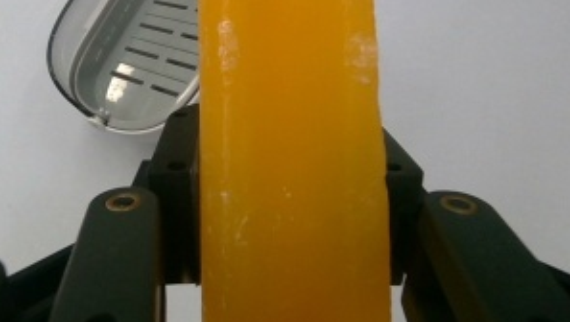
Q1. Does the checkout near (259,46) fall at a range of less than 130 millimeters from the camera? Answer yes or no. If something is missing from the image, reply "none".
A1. none

